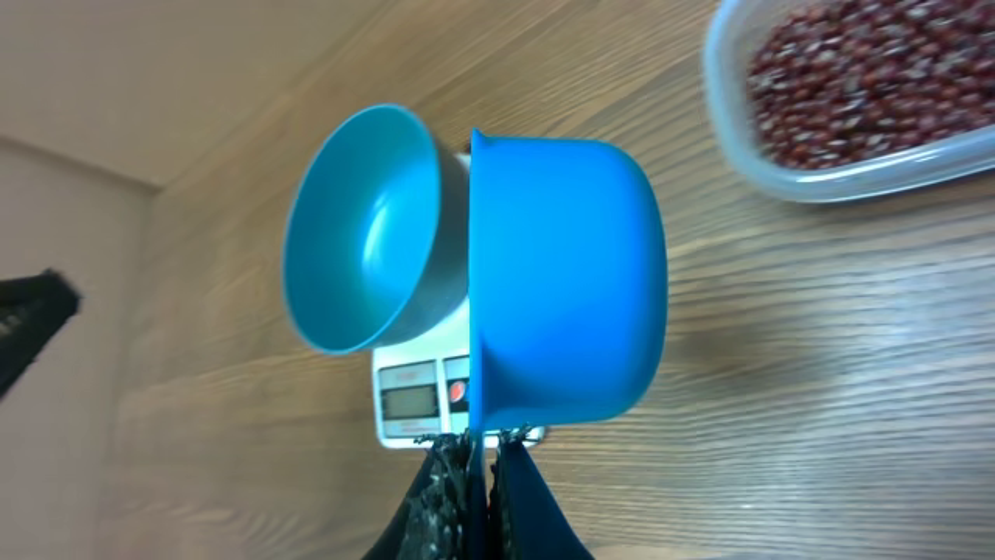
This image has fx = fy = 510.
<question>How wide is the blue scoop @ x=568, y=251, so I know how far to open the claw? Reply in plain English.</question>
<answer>Something like 3.8 centimetres.</answer>
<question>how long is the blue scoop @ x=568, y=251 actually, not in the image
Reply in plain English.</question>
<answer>About 5.7 centimetres, I think.</answer>
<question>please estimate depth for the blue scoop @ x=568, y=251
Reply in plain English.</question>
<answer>Depth: 9.0 centimetres.</answer>
